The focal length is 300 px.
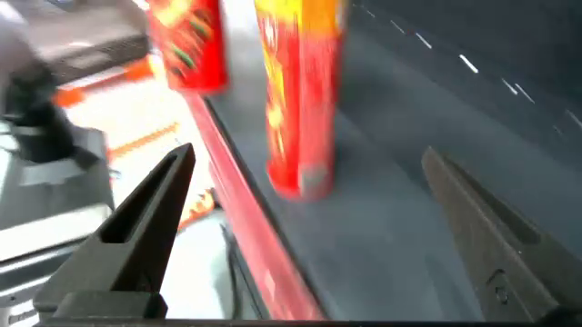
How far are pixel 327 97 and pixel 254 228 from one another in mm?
147

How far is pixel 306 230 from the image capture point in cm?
28.2

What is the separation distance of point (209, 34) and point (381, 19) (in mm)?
325

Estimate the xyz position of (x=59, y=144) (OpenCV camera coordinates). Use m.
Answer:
(-0.372, -0.030, 0.476)

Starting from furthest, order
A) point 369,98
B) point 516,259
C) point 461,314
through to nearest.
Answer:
point 369,98 → point 461,314 → point 516,259

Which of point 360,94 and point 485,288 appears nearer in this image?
point 485,288

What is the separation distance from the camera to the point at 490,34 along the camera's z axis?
1.098ft

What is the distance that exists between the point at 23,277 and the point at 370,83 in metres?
0.533

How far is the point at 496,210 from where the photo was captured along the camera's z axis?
89 mm

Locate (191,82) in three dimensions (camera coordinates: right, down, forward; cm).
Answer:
(-9.2, -7.6, 27.8)

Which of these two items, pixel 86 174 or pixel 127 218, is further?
pixel 86 174

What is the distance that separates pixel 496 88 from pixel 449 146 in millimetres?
89

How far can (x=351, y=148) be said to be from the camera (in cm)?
35.0

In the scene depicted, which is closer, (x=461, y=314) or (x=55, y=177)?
(x=461, y=314)

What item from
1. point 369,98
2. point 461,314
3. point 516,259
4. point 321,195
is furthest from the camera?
point 369,98

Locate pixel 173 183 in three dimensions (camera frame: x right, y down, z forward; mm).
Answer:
(-39, 7, 99)

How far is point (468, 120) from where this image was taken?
0.376 metres

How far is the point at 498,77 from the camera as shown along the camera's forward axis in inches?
13.40

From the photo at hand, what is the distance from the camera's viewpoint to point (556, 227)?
27.3cm

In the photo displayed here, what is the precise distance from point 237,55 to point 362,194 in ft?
1.068

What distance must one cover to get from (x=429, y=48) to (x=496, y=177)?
202 millimetres

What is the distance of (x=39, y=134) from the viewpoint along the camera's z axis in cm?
44.9

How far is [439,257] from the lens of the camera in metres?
0.259
